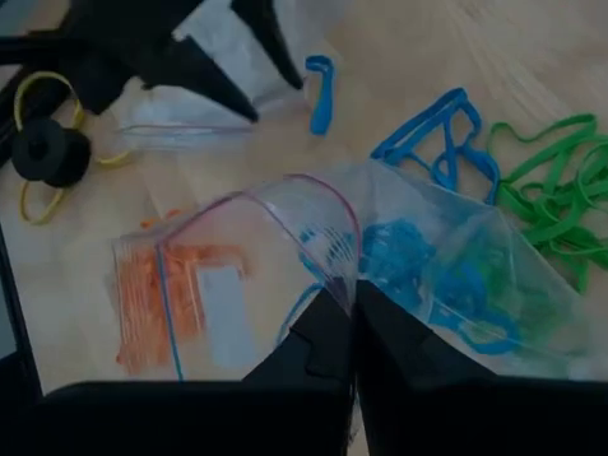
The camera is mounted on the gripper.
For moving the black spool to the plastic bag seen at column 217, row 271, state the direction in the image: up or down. Down
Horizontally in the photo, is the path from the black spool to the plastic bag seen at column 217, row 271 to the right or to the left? Right
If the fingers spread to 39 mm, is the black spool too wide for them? Yes
